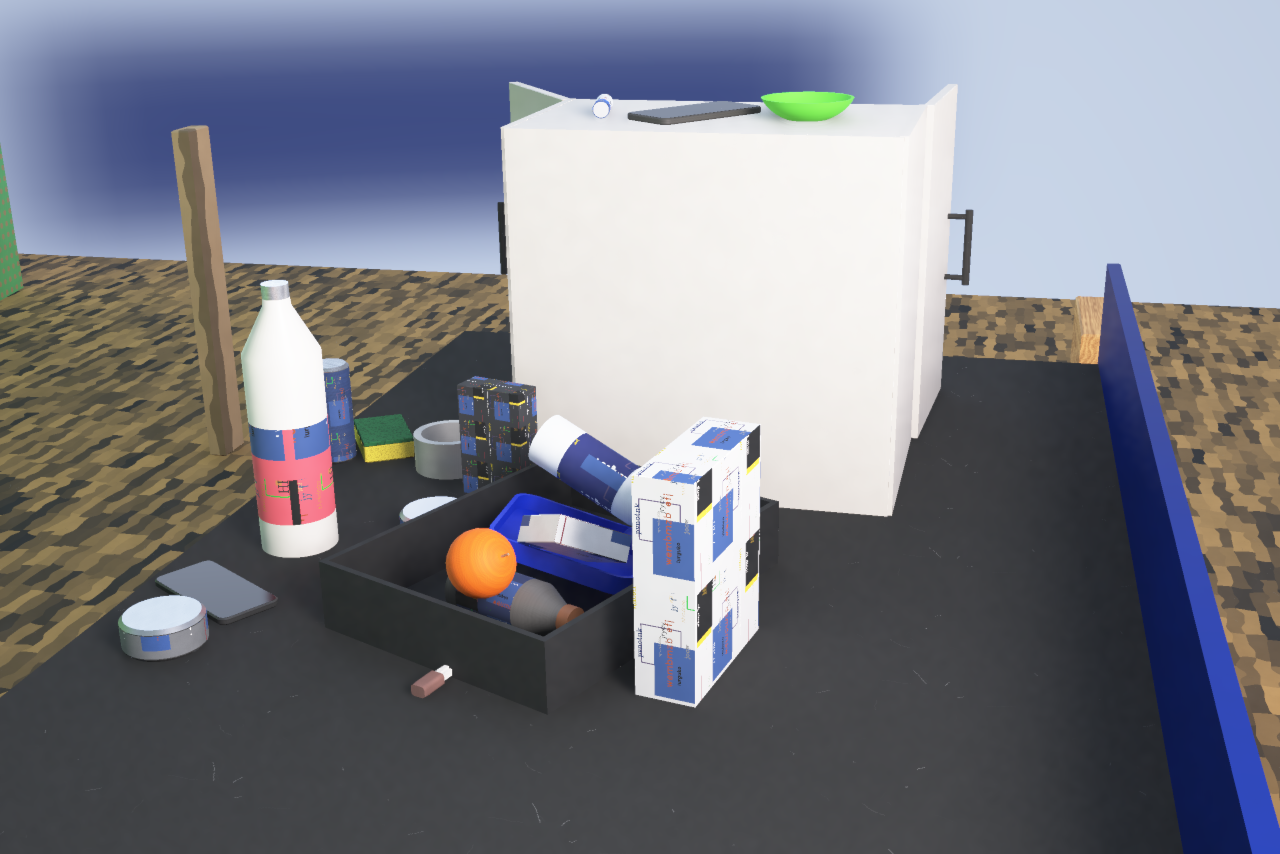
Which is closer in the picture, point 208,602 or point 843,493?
point 208,602

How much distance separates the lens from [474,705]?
1.367 m

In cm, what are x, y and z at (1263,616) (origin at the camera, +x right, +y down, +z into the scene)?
(139.9, 42.5, 330.4)

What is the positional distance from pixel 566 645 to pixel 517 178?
0.638 m

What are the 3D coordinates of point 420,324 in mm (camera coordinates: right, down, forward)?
(-851, -398, 5711)

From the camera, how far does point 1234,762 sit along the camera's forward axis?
0.970 m

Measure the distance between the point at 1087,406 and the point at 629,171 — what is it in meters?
0.833

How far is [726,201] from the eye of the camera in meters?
1.692

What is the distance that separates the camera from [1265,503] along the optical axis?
3.914m

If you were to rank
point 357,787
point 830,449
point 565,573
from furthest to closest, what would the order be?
point 830,449 > point 565,573 > point 357,787

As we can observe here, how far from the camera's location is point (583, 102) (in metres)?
1.942

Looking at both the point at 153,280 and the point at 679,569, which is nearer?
the point at 679,569

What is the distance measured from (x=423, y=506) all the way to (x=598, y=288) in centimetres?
33.3

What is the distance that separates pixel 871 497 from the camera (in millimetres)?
1767

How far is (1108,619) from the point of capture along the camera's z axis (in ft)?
4.953

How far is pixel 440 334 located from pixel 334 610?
413.2cm

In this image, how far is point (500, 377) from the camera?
7.585 feet
